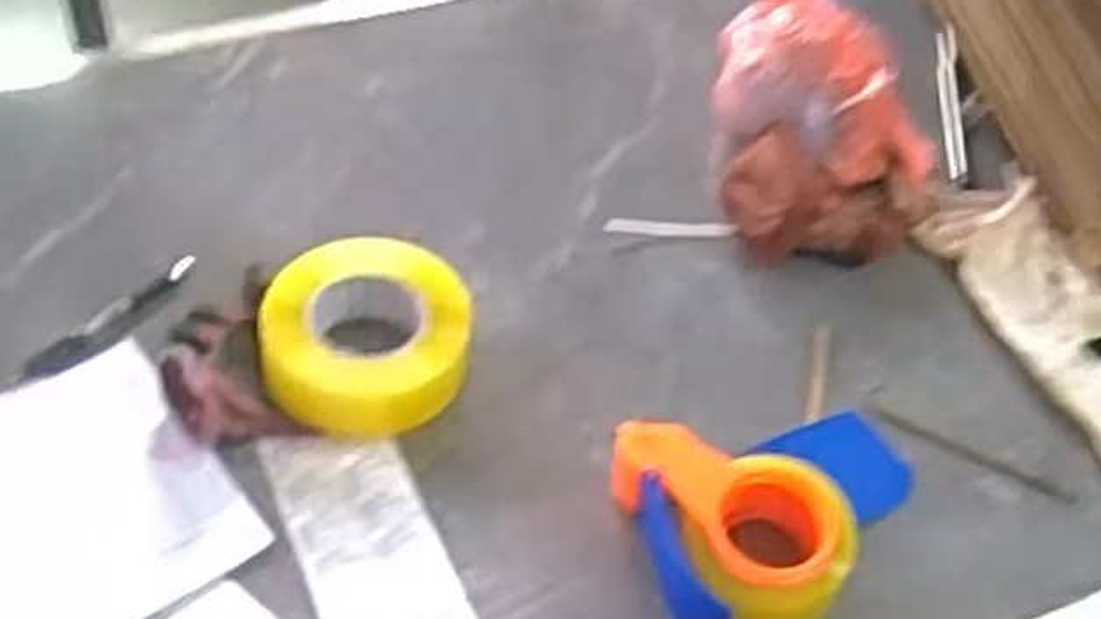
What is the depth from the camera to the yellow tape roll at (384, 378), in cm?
94.5
